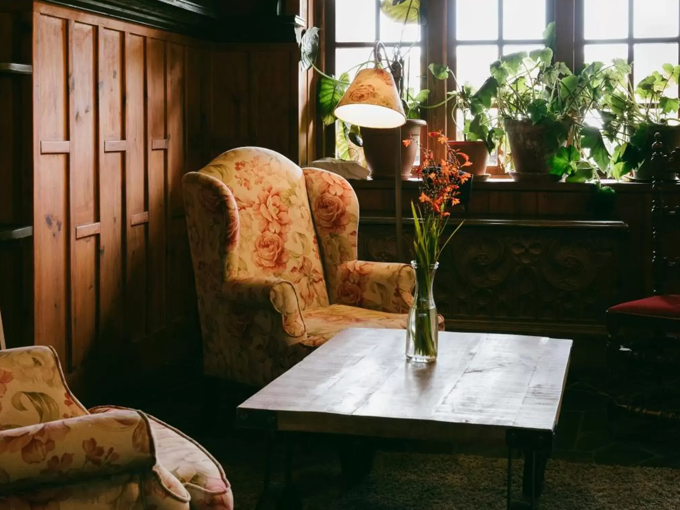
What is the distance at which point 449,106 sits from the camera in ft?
16.2

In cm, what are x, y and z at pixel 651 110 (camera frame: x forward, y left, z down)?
(455, -153, -71)

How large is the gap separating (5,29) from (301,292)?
1.45 metres

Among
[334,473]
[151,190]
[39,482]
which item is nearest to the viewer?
[39,482]

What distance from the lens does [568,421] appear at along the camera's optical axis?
3.67 meters

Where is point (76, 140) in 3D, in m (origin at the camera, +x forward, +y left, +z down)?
(3.68, 1.02, -0.45)

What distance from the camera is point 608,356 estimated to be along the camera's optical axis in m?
3.57

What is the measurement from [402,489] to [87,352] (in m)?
1.58

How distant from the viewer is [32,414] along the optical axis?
1910 millimetres

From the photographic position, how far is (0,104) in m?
3.39

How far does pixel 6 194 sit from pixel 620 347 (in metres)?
2.38

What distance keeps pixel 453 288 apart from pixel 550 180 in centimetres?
74

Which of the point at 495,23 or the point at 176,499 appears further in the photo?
the point at 495,23

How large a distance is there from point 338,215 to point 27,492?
2.37m

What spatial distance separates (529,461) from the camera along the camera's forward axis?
210 cm

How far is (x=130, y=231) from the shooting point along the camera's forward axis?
418 centimetres

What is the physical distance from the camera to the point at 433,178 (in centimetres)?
247

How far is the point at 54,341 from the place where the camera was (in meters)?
3.61

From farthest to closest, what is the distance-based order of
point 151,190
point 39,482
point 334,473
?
point 151,190 → point 334,473 → point 39,482

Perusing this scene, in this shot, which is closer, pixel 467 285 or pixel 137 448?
pixel 137 448

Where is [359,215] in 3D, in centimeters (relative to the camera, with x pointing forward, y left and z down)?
(452, -10, -19)

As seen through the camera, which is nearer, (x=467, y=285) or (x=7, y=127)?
(x=7, y=127)

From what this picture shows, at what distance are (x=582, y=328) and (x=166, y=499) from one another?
301 cm
